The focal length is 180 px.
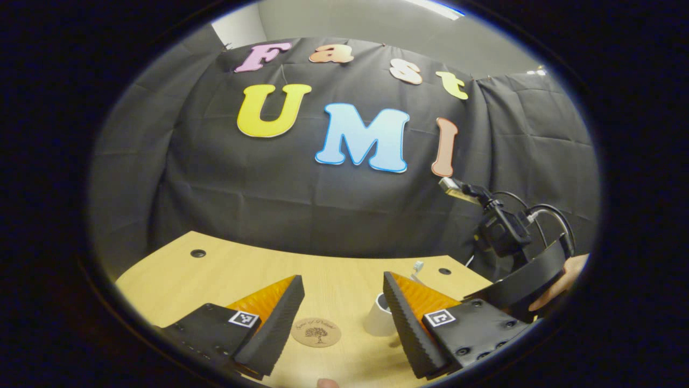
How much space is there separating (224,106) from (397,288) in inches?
40.16

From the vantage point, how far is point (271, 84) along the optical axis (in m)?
0.63

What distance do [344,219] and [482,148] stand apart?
100.0 cm

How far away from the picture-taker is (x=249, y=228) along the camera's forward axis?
2.197 ft

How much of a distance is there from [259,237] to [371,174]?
0.59 m

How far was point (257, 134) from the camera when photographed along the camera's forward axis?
66.4 centimetres

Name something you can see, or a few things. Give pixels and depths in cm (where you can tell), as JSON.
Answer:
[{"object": "cup", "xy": [377, 322], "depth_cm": 24.2}, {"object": "coaster", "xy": [316, 332]}]

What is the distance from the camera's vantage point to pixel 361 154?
719 mm

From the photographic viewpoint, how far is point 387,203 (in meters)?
0.74

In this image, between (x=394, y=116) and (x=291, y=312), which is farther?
(x=394, y=116)

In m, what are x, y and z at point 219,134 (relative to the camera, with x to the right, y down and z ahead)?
(-0.603, -0.348, 0.614)

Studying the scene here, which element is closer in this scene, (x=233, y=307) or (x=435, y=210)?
(x=233, y=307)

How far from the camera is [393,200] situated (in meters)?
0.75

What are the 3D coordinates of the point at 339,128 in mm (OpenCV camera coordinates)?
(-20, -348, 702)

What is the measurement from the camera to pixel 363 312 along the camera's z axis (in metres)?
0.34

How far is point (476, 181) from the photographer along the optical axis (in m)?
0.81

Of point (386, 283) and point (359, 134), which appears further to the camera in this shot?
point (359, 134)

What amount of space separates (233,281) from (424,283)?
1.971 ft
